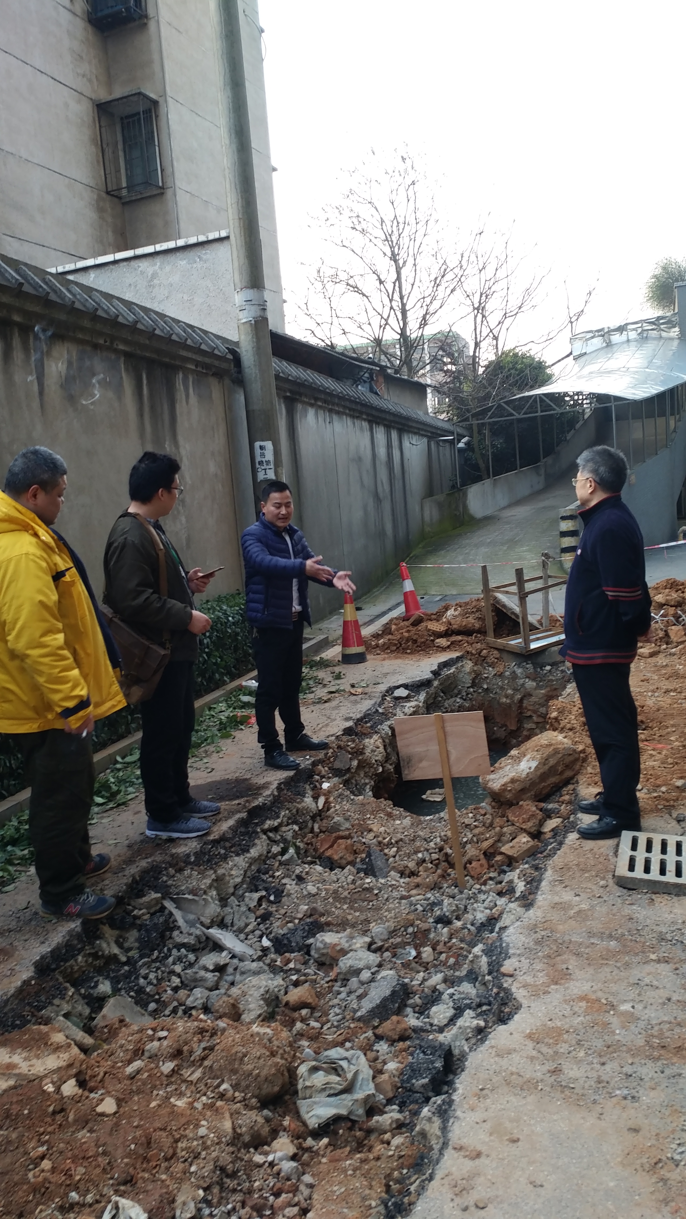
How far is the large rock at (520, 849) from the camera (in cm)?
421.5
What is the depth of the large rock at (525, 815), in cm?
449.2
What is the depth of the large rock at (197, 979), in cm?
319.7
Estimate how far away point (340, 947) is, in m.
3.480
